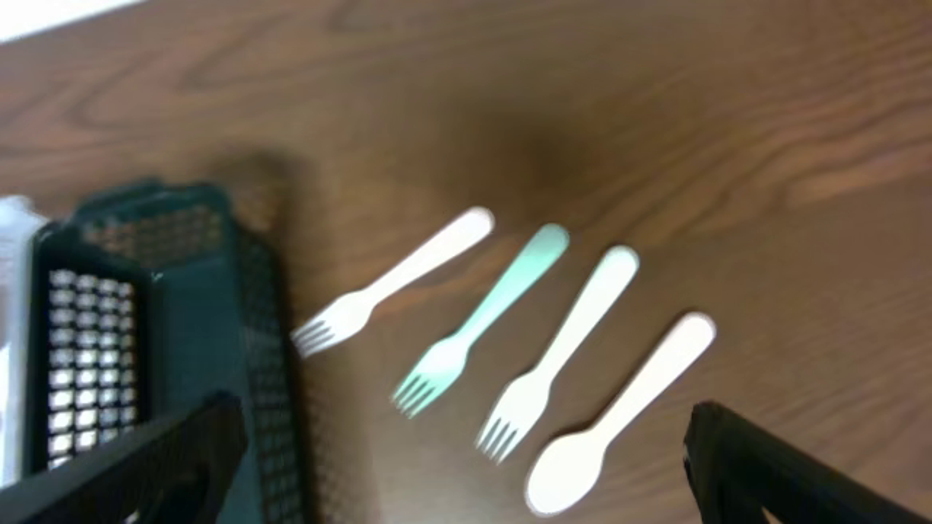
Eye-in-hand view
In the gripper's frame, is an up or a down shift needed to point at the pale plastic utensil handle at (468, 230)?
Down
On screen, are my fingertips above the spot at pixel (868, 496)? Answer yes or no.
Yes
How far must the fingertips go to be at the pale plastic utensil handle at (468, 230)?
Roughly 9.9 in
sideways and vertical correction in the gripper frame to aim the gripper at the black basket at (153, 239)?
Left: 8.1 in, then down: 1.8 in
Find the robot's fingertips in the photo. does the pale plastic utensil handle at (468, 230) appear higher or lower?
Higher
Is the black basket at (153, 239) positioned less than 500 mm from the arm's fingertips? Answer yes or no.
Yes
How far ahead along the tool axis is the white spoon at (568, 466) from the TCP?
Roughly 5.5 in
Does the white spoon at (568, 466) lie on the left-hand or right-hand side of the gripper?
Right
